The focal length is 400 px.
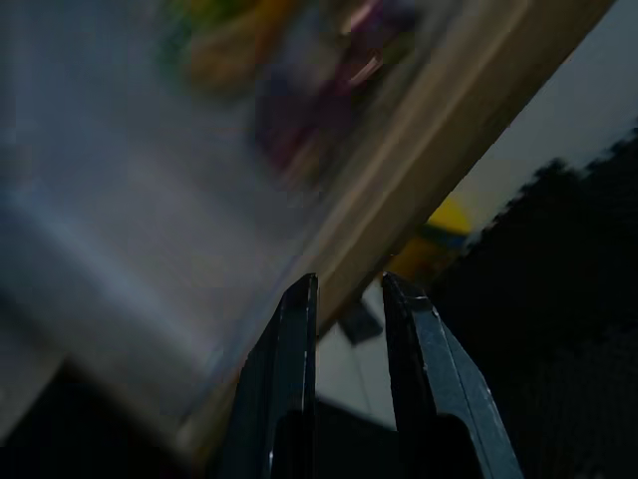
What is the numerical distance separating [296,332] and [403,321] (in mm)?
24

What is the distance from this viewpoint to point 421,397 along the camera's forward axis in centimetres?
7.5

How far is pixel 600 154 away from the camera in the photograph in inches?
35.30

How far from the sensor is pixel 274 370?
0.075 m

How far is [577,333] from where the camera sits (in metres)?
0.831

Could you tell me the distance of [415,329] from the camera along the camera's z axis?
0.271 feet

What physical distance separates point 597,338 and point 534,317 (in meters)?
0.120

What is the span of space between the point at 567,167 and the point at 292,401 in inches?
41.52

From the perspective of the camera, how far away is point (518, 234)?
956 mm

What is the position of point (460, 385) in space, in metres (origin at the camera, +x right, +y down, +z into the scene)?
(0.025, 0.026, 0.070)

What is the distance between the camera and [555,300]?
0.868m

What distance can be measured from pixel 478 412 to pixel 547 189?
1.019 meters

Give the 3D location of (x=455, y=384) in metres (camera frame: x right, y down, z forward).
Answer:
(0.024, 0.026, 0.070)

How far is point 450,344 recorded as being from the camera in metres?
0.077

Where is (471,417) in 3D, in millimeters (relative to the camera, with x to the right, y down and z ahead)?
(25, 30, 65)

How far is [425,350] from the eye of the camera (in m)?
0.078
